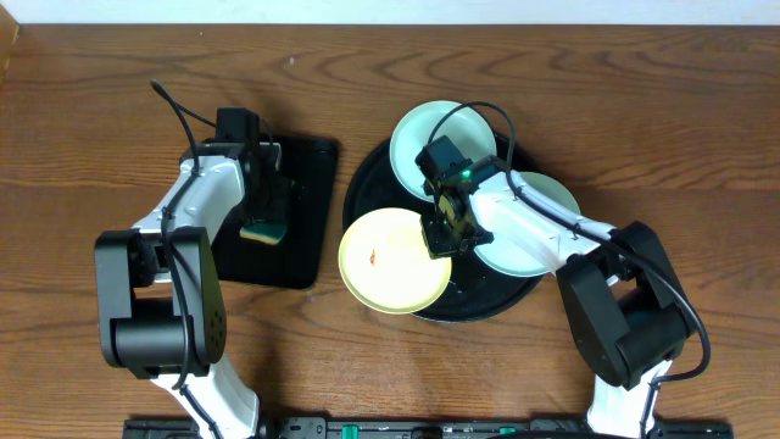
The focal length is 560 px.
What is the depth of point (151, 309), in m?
0.490
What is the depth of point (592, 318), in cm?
47.6
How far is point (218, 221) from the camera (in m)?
0.598
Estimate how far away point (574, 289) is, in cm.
47.3
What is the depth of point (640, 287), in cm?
52.4
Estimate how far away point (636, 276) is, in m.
0.533
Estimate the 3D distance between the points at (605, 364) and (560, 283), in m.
0.084
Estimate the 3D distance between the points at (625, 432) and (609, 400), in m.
0.058
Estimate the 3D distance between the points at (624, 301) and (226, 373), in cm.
41.7
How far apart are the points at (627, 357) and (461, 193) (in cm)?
26.0
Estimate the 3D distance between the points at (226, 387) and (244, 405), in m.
0.069
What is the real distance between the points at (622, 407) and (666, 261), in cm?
18.3
